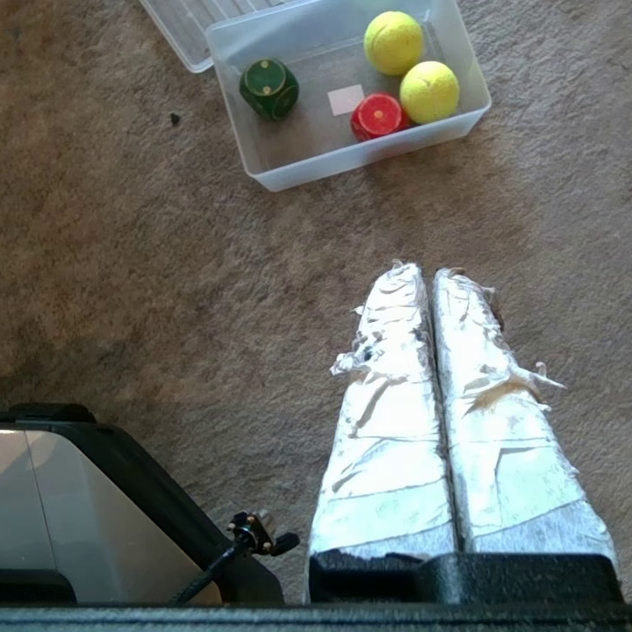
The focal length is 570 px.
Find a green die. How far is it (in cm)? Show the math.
Position in the image: (269, 87)
Edge pixels: (250, 107), (289, 71)
Span in the image = sqrt((289 - 250)^2 + (107 - 71)^2) = 53 px
True span ≈ 5.9 cm
Depth = focal length * true span / span in the image = 570 * 5.9 / 53 = 63.5 cm
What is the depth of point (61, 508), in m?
0.369
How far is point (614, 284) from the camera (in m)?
0.642
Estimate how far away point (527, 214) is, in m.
0.649
